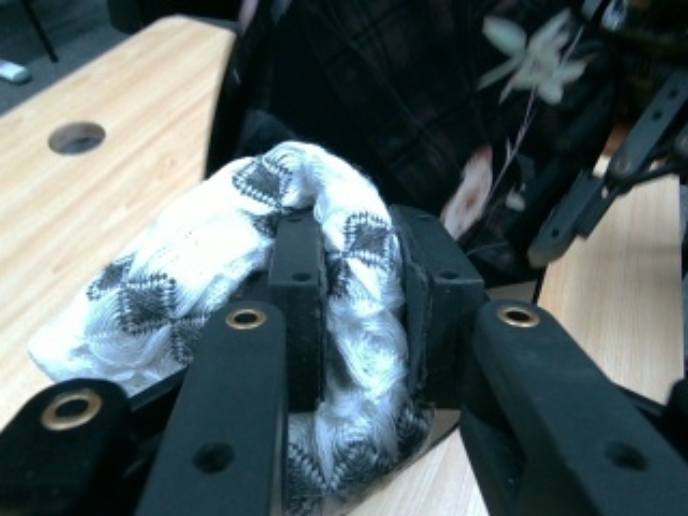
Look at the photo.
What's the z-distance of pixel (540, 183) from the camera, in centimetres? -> 17.2 cm.
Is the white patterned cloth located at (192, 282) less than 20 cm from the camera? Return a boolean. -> True
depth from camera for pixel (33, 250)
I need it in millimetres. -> 331 mm.
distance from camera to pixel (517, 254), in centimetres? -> 18.9 cm.
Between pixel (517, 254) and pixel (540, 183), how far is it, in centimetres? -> 3.1 cm.
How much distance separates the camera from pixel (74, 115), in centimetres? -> 43.7 cm.
